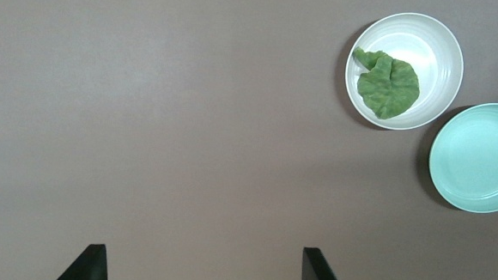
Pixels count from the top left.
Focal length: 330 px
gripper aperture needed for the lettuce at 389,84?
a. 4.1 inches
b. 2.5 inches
a
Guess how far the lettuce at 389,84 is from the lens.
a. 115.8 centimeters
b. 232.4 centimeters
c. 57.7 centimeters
c
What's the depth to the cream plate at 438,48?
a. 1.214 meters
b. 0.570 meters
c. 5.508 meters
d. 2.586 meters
b
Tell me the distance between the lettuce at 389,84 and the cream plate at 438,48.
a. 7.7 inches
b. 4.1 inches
b
